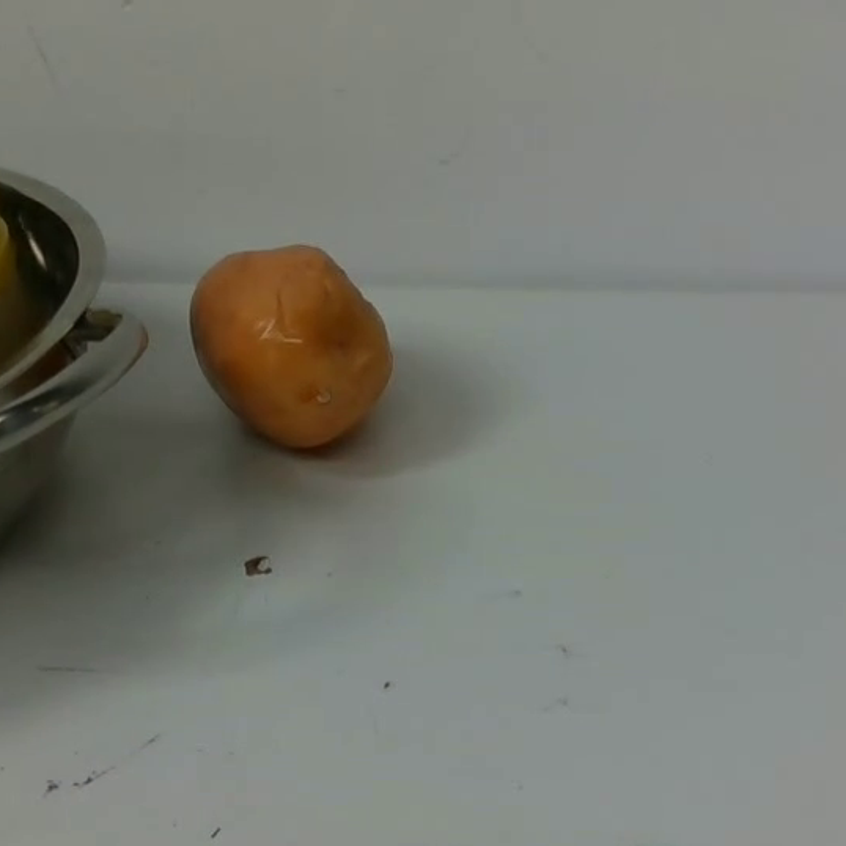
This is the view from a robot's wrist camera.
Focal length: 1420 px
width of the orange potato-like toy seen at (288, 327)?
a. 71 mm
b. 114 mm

a

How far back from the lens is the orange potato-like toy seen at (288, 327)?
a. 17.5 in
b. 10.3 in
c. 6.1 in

a

